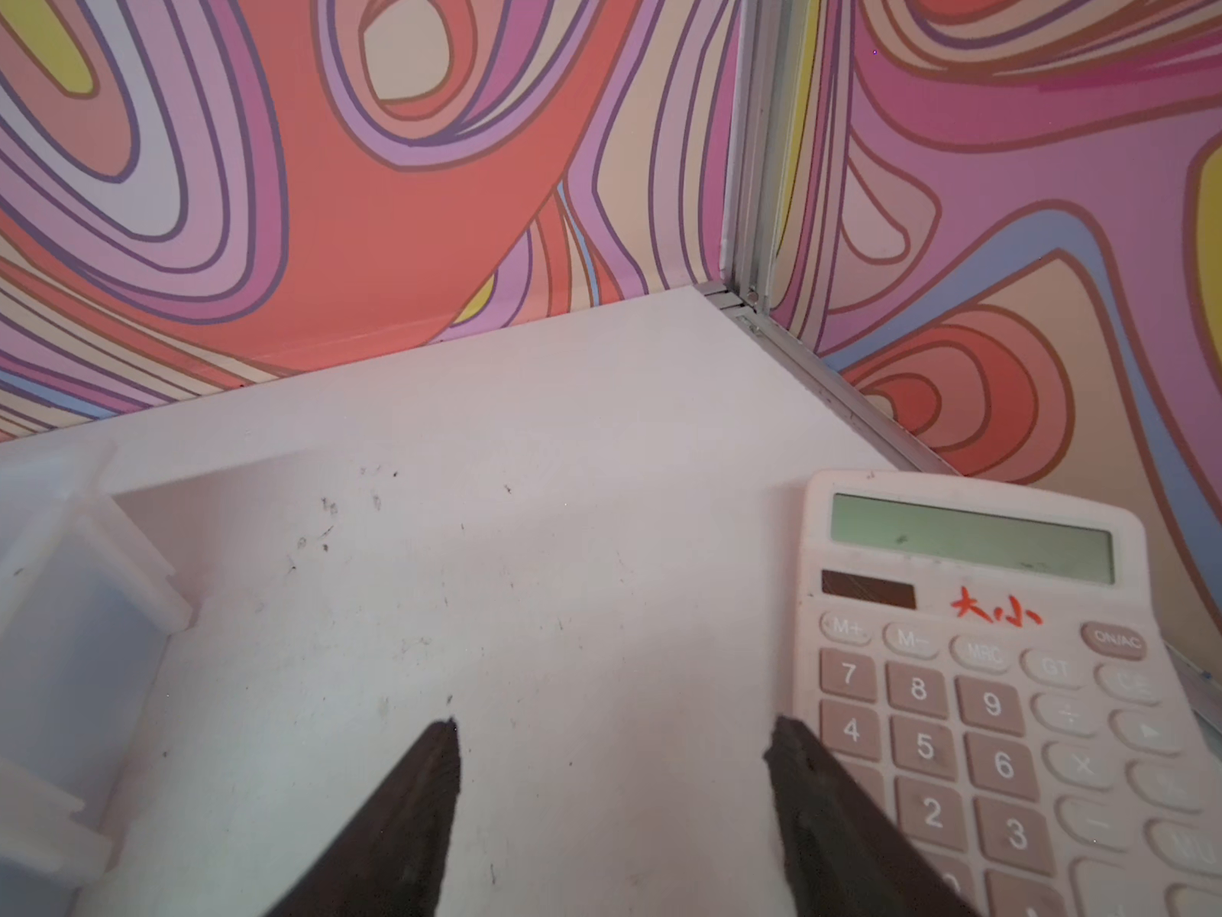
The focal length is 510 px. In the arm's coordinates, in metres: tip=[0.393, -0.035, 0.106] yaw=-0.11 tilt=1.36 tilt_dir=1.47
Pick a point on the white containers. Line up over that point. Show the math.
White containers: at (55, 635)
Where the gripper would land: (627, 899)
Offset right in the image ~ -0.184 m
Offset up in the image ~ 0.058 m
Image right, in the arm's axes = (cos(yaw), sin(yaw)) = (cos(-0.11), sin(-0.11)) = (0.994, -0.110)
Image up, in the arm's axes = (-sin(yaw), cos(yaw)) = (0.110, 0.994)
Move = offset right * image right + offset up * image up = -0.184 * (0.994, -0.110) + 0.058 * (0.110, 0.994) = (-0.177, 0.078) m
Goal = tip + move = (0.393, -0.035) + (-0.177, 0.078) = (0.216, 0.043) m
Length of the move = sqrt((-0.177)**2 + 0.078**2) = 0.193 m
Lined up already (within 0.02 m)? 0.193 >= 0.02, so no
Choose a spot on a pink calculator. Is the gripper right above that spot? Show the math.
Pink calculator: at (975, 682)
Where the gripper would land: (627, 899)
Offset right in the image ~ 0.120 m
Offset up in the image ~ 0.045 m
Image right, in the arm's axes = (cos(yaw), sin(yaw)) = (cos(-0.11), sin(-0.11)) = (0.994, -0.110)
Image up, in the arm's axes = (-sin(yaw), cos(yaw)) = (0.110, 0.994)
Move = offset right * image right + offset up * image up = 0.120 * (0.994, -0.110) + 0.045 * (0.110, 0.994) = (0.124, 0.032) m
Goal = tip + move = (0.393, -0.035) + (0.124, 0.032) = (0.517, -0.003) m
Length of the move = sqrt(0.124**2 + 0.032**2) = 0.128 m
Lined up (within 0.02 m)? 0.128 >= 0.02, so no
